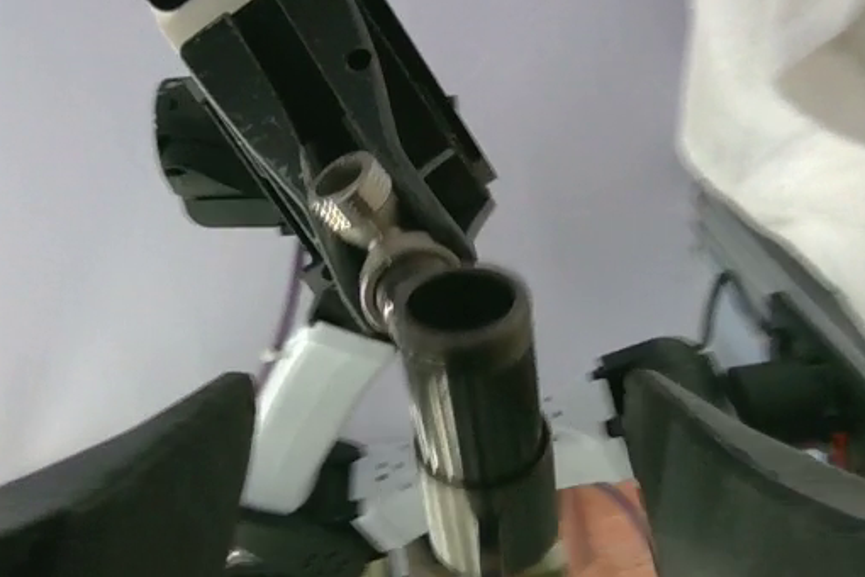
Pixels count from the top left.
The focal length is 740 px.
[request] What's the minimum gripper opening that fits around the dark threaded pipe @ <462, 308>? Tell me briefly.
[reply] 2.3 centimeters wide.
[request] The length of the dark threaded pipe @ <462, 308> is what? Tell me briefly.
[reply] I'd guess 4.9 centimeters.
